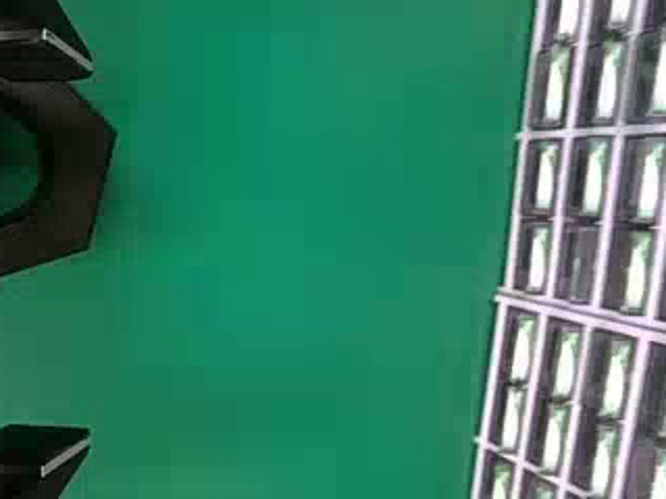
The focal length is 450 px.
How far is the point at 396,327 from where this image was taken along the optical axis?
42.8 centimetres

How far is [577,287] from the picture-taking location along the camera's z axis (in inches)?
16.78

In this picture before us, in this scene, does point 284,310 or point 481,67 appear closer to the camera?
point 284,310

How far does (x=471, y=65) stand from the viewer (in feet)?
1.35

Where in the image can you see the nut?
(73, 173)

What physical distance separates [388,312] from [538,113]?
244 mm

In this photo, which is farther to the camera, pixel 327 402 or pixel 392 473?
pixel 392 473

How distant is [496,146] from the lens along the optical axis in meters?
0.45

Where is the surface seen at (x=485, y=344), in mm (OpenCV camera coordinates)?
(165, 102, 491)

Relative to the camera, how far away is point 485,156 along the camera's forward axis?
44.6 centimetres

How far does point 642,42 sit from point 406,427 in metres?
0.40

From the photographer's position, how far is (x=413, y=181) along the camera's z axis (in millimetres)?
407

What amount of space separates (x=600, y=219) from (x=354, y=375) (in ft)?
0.85

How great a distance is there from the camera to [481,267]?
1.538ft

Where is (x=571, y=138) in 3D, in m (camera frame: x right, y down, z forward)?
(0.221, -0.104, 0.426)

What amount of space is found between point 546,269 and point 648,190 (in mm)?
109

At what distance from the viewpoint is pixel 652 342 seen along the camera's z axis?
37.7cm

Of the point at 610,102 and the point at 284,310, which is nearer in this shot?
the point at 284,310
